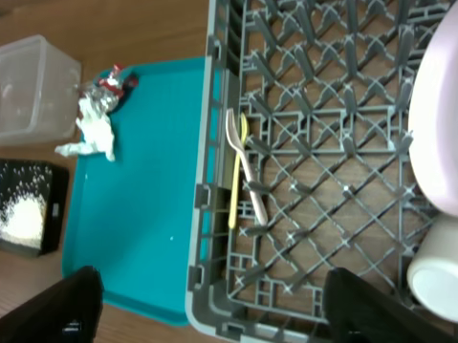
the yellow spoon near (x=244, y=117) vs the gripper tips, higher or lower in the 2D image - Higher.
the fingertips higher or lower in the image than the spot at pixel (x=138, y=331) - Higher.
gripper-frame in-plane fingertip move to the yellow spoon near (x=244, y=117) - Right by 4.2 cm, down by 4.4 cm.
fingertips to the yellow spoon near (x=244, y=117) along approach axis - 35.3 cm.
